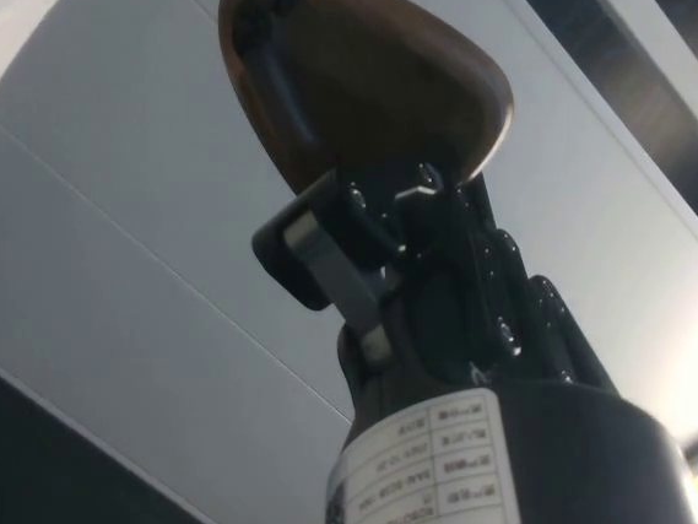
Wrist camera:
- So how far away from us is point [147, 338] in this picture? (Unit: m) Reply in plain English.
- 1.5 meters or so.
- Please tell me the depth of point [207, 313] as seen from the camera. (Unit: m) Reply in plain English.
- That's 1.5 meters.
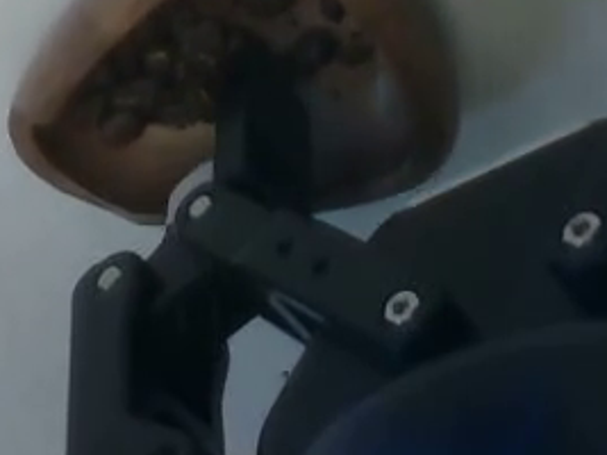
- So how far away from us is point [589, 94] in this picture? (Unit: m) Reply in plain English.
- 0.3 meters or so.
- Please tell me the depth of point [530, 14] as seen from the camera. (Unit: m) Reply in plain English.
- That's 0.3 meters.
